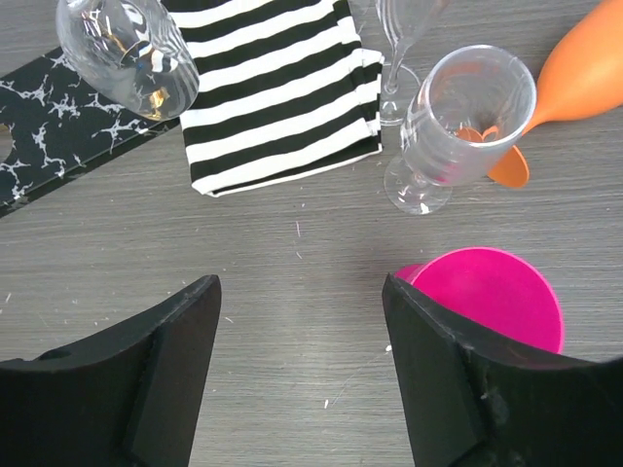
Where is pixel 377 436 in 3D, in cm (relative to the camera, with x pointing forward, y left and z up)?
(35.5, -6.6, -18.6)

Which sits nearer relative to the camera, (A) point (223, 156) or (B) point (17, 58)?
(A) point (223, 156)

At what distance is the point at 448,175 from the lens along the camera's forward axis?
246 mm

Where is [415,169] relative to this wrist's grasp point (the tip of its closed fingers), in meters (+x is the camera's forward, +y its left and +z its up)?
(0.117, -0.078, 0.065)

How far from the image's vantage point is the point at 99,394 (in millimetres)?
63

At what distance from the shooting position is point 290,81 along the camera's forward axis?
0.395 m

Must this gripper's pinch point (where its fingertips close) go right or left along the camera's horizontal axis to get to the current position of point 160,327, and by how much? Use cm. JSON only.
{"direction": "left", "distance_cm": 3.3}

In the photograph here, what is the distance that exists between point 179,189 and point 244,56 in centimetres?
15.7

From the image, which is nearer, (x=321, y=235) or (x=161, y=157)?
(x=321, y=235)

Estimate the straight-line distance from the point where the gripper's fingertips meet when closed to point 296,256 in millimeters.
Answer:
233

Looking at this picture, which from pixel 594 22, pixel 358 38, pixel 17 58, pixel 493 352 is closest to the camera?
pixel 493 352

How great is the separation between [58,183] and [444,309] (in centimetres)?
44.1

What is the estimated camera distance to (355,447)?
1.168 ft

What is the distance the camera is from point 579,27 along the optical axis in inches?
12.73

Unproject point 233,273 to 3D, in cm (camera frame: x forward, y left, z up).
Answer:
(38.7, 7.4, -3.6)

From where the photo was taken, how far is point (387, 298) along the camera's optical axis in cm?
14.1

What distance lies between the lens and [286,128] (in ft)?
1.279

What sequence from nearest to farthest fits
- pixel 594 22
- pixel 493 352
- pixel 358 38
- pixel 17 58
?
pixel 493 352, pixel 594 22, pixel 358 38, pixel 17 58

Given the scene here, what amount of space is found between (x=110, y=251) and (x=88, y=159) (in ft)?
0.328

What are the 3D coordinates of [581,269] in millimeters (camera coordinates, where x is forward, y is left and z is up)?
(353, -257, -29)

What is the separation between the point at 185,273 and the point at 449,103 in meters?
0.290

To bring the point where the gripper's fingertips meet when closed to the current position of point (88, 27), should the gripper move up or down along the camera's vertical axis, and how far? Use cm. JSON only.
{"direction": "up", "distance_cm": 13.7}

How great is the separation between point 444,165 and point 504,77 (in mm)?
57

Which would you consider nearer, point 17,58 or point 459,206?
point 459,206

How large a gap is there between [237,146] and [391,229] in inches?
6.98

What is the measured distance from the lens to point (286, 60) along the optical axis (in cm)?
39.8

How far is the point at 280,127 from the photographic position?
39.1 centimetres
